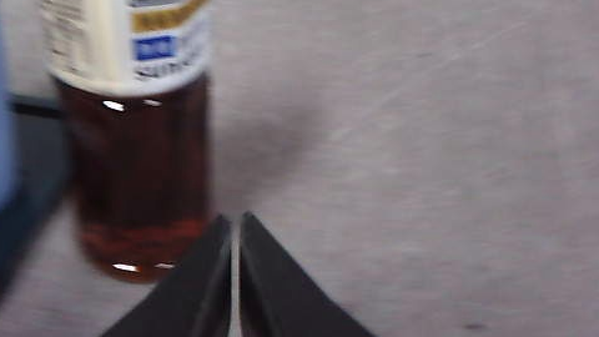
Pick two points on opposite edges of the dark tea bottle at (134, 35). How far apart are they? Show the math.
Real size ≈ 6.2 cm
Opposite edges: (47, 51), (207, 23)
Apparent size = √((207 - 47)² + (51 - 23)²) = 162 px
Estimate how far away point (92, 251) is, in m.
0.252
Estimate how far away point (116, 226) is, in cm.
24.5
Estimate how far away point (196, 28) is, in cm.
20.7
